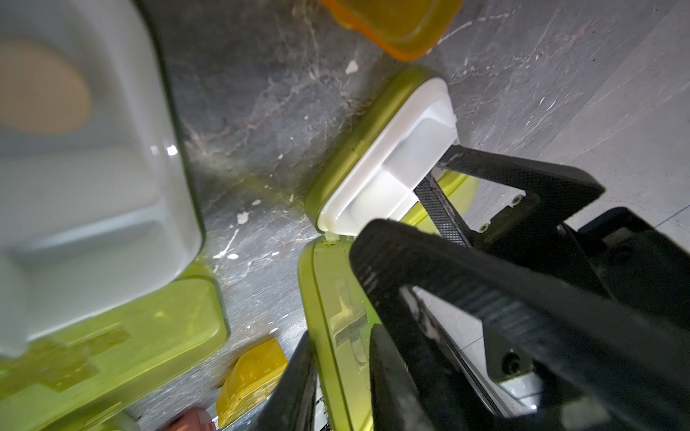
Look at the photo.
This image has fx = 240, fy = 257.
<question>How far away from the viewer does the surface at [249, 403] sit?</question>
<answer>about 17.8 centimeters</answer>
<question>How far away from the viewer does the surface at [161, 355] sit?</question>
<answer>about 10.2 centimeters</answer>
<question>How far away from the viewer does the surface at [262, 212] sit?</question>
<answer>about 9.0 centimeters</answer>
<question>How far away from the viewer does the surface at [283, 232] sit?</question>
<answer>about 10.7 centimeters</answer>
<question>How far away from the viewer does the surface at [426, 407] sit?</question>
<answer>about 6.1 centimeters</answer>
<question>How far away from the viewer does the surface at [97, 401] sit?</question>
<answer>about 9.5 centimeters</answer>
